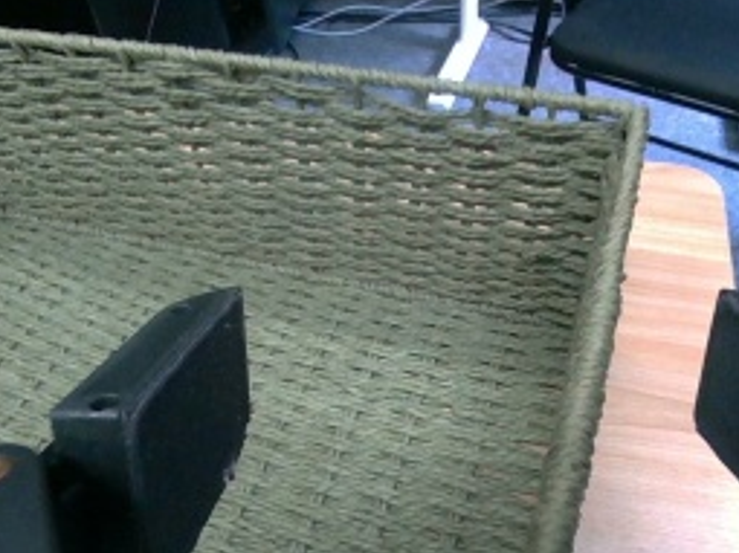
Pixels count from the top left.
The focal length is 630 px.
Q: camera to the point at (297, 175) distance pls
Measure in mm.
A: 288 millimetres
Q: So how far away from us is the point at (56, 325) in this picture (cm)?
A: 32.5 centimetres
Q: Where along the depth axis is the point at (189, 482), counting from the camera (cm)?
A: 7.8 centimetres
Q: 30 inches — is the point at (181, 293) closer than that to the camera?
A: Yes
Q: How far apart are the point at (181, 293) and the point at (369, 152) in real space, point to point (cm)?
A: 13.3 centimetres
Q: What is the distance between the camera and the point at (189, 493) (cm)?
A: 7.8 centimetres
